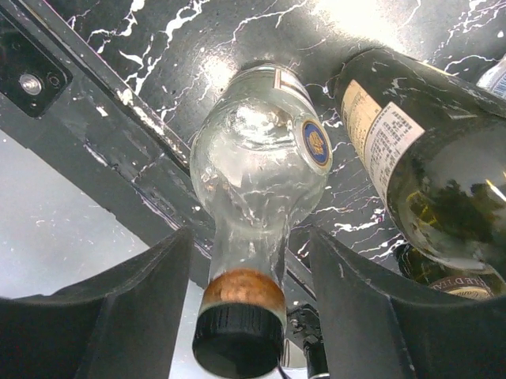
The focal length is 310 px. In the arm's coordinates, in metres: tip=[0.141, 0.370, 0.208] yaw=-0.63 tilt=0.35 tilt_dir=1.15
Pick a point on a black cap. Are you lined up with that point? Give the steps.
Black cap: at (238, 339)
Going straight down, the gripper lands at: (250, 233)
Offset right in the image ≈ 0.002 m
Offset up in the image ≈ 0.011 m, after correcting for the viewing angle (in raw pixels, the point is below the landing spot)
Image right, in the arm's axes = (cos(yaw), sin(yaw)) = (cos(-0.63), sin(-0.63)) = (0.808, -0.589)
Image up, in the arm's axes = (-sin(yaw), cos(yaw)) = (0.589, 0.808)
Move = offset right * image right + offset up * image up = 0.002 * (0.808, -0.589) + 0.011 * (0.589, 0.808) = (0.008, 0.008) m
New position = tip + move = (0.141, 0.370) + (0.008, 0.008) = (0.149, 0.378) m
Length of the move = sqrt(0.008^2 + 0.008^2) = 0.011 m
Lined up (within 0.02 m)? 0.011 < 0.02, so yes
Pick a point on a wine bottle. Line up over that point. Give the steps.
Wine bottle: at (441, 278)
Going straight down, the gripper lands at: (250, 233)
Offset right in the image ≈ 0.188 m
Offset up in the image ≈ -0.144 m
Image right, in the arm's axes = (cos(yaw), sin(yaw)) = (cos(-0.63), sin(-0.63)) = (0.808, -0.589)
Image up, in the arm's axes = (-sin(yaw), cos(yaw)) = (0.589, 0.808)
Move = offset right * image right + offset up * image up = 0.188 * (0.808, -0.589) + (-0.144) * (0.589, 0.808) = (0.067, -0.227) m
New position = tip + move = (0.141, 0.370) + (0.067, -0.227) = (0.208, 0.143) m
Length of the move = sqrt(0.067^2 + (-0.227)^2) = 0.237 m
Lined up before moving (within 0.02 m)? 0.237 >= 0.02, so no
